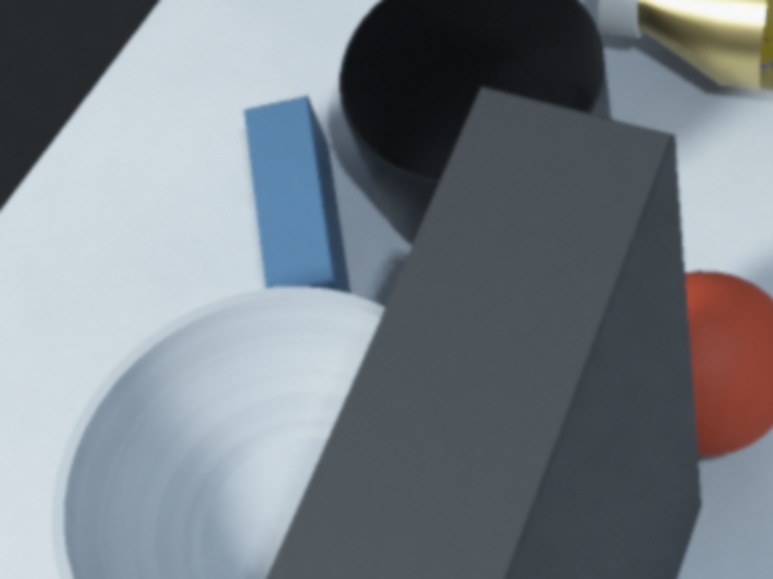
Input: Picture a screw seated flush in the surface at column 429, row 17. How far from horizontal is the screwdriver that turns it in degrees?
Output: 0°
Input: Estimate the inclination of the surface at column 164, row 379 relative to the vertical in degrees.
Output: 25°
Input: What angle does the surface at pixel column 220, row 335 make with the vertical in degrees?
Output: 21°
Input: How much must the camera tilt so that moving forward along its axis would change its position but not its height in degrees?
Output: 61°
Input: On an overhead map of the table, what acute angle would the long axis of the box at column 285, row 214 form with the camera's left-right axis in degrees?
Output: 82°
